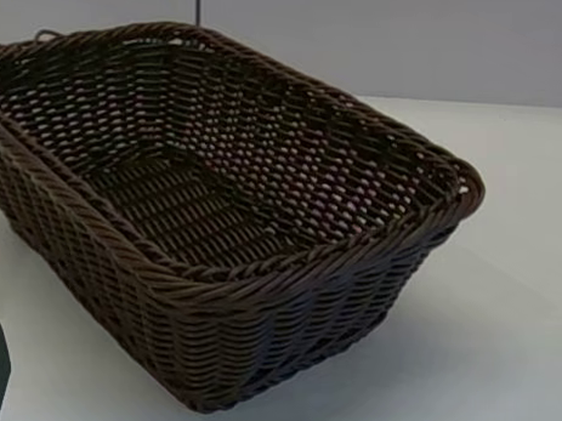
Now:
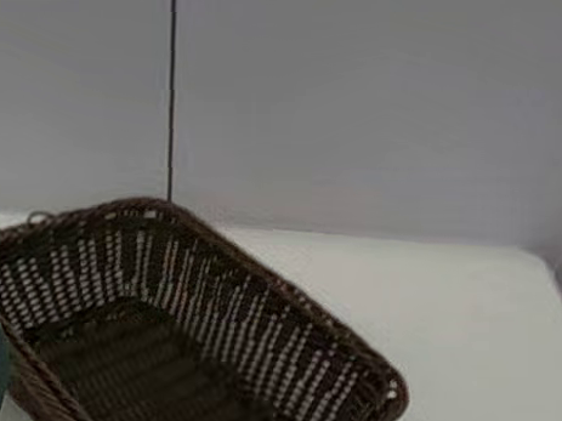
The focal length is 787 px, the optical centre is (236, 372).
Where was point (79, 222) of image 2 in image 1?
[92, 45]
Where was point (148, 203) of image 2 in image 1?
[172, 28]
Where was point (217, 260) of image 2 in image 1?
[251, 77]
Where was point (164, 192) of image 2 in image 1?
hidden
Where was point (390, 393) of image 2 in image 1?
[461, 188]
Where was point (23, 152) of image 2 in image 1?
[37, 6]
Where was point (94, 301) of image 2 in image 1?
[113, 142]
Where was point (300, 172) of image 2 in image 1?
[342, 24]
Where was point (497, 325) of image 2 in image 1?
out of view
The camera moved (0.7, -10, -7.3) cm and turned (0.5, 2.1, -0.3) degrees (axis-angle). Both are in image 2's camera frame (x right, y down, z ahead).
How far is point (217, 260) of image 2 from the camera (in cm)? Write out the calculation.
In image 1: (251, 77)
Lens distortion: small
Without the rotation = (251, 77) rotated by (-0.5, -2.1, 0.3) degrees = (224, 85)
Shift in y = 85 − 260 = -175 px
Pixels from centre = 85 − 372 = -287 px
Depth = (focal length × move down − pixels from centre × move ahead) / shift = (787 × (-10) − (-287) × (-7.3)) / (-175) = (-7870 − 2095.1) / (-175) = -9965.1 / (-175) = 56.9 cm
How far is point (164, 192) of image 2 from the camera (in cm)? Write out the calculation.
In image 1: hidden, so can't triangulate
Depth by eye ≈ 76.0 cm
